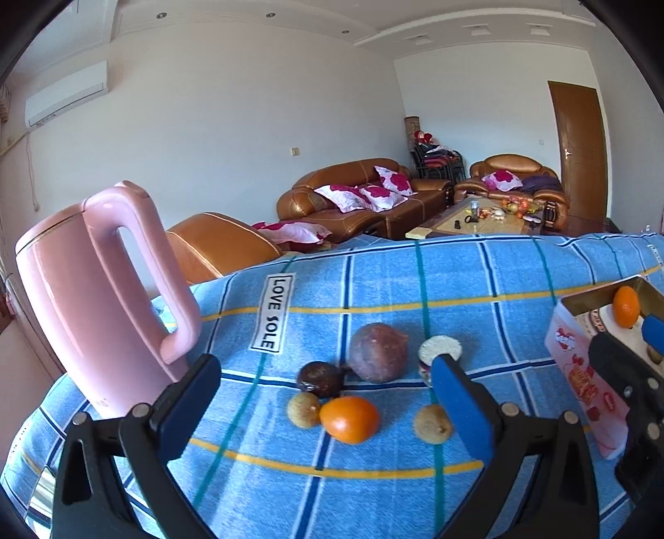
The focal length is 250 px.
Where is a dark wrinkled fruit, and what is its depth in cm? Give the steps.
Location: (321, 379)
Opposite edges: (300, 370), (342, 388)
Span in the image = √((342 - 300)² + (388 - 370)²) = 46 px
Real span ≈ 3.6 cm
Depth = focal length · real span / span in the image = 250 · 3.6 / 46 = 19.6 cm
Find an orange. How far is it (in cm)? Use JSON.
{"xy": [351, 420], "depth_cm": 14.6}
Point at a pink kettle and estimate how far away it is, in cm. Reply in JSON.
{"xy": [120, 360], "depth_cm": 16.6}
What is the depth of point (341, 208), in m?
2.04
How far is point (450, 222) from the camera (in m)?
1.47
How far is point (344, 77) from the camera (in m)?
2.57
